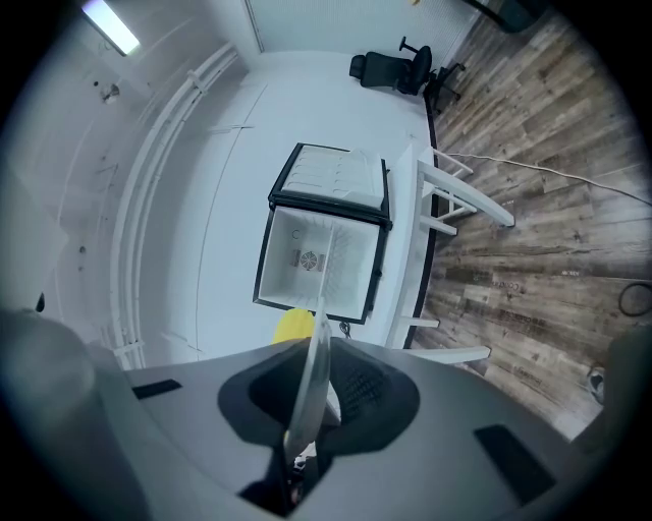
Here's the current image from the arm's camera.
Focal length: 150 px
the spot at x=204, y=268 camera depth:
1094 millimetres
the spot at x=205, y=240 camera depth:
1100 millimetres
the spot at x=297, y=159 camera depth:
570 millimetres
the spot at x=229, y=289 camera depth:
1089 millimetres
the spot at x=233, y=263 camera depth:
1093 millimetres
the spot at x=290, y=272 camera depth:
727 millimetres
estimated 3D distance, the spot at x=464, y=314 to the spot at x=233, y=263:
1634 millimetres
